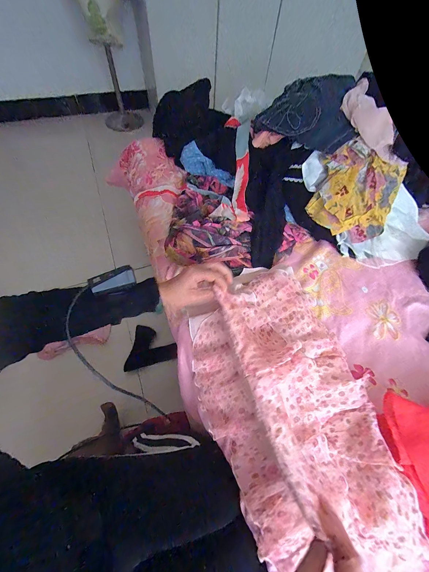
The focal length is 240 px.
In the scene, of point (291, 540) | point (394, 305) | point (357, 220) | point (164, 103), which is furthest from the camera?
point (164, 103)

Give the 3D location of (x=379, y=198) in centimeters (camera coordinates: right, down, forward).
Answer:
(44.3, -23.5, 63.6)

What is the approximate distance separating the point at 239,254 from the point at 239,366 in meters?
0.27

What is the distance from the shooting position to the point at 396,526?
31.9 centimetres

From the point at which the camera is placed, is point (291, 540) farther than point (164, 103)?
No

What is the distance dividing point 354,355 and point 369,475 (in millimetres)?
208

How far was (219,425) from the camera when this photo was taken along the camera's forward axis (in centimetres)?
42.9

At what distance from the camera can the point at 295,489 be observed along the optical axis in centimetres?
29.7

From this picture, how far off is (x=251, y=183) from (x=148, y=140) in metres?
0.47

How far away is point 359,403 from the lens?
0.41 m

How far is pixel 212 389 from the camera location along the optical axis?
1.509ft

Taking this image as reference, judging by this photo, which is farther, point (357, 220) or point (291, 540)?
point (357, 220)

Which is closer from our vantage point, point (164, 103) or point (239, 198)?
point (239, 198)

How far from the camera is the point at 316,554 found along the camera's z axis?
10.48 inches

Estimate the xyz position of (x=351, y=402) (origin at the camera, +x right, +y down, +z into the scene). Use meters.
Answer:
(0.238, 0.203, 0.412)

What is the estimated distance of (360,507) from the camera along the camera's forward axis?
0.34 metres

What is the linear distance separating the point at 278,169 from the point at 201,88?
0.45m

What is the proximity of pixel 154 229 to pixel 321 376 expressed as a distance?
0.59 metres

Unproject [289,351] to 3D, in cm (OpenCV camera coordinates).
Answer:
(13.3, 11.6, 42.1)

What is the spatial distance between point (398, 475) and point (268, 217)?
0.57m

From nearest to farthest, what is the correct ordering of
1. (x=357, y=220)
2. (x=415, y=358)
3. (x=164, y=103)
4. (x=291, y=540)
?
(x=291, y=540) < (x=415, y=358) < (x=357, y=220) < (x=164, y=103)

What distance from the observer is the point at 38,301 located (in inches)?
13.82

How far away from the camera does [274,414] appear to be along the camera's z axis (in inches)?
13.76
